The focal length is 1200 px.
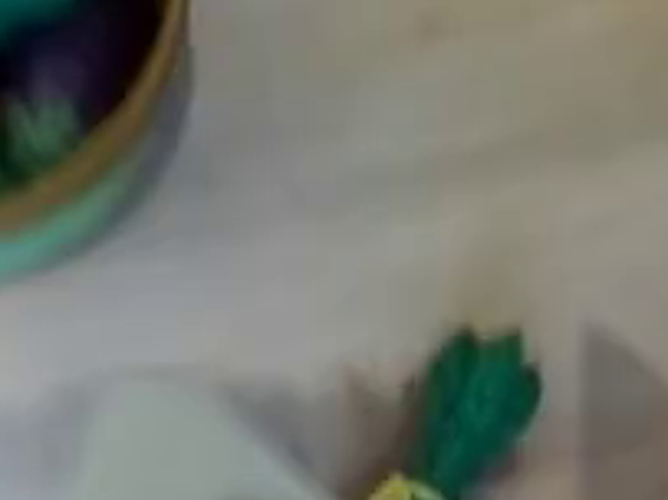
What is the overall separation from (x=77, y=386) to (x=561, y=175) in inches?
6.68

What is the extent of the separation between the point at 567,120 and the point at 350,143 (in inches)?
2.93

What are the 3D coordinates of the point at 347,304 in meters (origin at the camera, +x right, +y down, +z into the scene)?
(0.005, 0.017, 0.382)

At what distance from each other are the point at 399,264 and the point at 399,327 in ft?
0.067

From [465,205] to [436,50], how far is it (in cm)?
5.4

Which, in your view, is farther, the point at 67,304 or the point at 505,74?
the point at 505,74

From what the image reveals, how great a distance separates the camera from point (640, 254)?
394 millimetres

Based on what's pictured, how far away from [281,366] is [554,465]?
3.62 inches

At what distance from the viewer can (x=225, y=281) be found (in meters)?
0.380

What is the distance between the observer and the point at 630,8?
0.410 metres

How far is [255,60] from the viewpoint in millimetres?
394

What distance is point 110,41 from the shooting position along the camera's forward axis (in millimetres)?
322

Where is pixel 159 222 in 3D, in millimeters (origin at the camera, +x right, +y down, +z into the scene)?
(-55, -9, 381)

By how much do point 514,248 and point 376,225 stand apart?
0.046m

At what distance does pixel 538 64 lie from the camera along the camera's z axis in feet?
1.321

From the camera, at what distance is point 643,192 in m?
0.398

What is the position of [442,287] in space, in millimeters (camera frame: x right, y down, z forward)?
(35, 12, 386)

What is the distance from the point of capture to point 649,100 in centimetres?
40.4

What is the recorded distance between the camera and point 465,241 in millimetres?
389
